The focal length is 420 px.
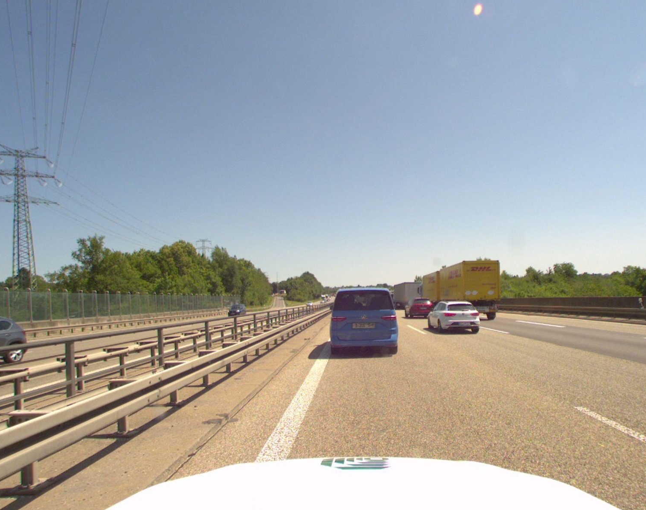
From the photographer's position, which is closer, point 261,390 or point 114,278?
point 261,390

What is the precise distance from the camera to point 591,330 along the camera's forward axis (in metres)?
17.2

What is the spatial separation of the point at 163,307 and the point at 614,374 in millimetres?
53500

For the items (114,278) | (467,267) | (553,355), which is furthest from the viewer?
(114,278)

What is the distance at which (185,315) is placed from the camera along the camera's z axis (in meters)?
57.3

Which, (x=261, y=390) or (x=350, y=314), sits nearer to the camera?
(x=261, y=390)

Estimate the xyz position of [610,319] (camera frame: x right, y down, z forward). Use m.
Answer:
(16.75, 3.64, 22.94)

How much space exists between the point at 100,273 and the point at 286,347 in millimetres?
77269

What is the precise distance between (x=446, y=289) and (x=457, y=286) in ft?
11.4

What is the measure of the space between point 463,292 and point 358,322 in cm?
1912

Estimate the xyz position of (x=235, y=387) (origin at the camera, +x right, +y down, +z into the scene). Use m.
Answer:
(-1.45, 2.19, 6.92)

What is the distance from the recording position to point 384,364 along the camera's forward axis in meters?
9.48

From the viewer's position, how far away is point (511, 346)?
12291mm

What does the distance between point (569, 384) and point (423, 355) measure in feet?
14.1

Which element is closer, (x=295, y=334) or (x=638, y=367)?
(x=638, y=367)

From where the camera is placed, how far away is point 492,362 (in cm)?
925

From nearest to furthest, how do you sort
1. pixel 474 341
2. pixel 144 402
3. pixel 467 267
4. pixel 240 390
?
pixel 144 402, pixel 240 390, pixel 474 341, pixel 467 267

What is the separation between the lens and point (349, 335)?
10794 mm

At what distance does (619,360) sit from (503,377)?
3946mm

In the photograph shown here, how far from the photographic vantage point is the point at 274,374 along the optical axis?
27.9ft

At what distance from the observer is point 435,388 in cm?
669

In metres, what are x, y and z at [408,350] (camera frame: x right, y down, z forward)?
(2.55, 2.77, 11.95)

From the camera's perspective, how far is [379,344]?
1060 cm
